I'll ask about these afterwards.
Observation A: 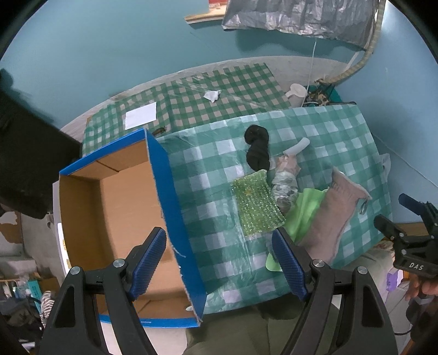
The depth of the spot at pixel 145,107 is 76cm.
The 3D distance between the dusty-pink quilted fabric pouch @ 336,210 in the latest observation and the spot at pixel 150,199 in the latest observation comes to 34cm.
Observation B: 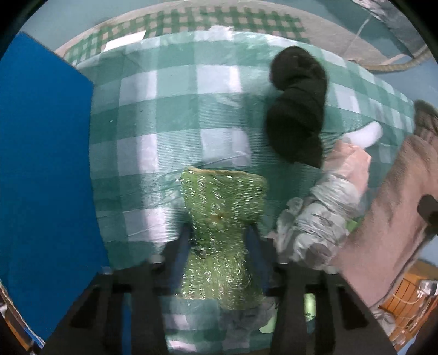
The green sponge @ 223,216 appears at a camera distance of 11cm.
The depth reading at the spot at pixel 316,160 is 9cm.
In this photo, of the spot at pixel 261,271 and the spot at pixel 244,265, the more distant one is the spot at pixel 244,265.
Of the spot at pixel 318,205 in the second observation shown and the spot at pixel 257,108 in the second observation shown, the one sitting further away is the spot at pixel 257,108 in the second observation shown.
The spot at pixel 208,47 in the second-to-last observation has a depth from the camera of 62cm.
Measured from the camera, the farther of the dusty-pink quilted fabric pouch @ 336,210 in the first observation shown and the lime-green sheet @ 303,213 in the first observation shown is the lime-green sheet.
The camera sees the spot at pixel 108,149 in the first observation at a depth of 24cm.
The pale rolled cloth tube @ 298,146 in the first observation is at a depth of 32cm.
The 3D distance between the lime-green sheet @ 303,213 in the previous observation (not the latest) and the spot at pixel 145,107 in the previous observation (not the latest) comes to 86cm.
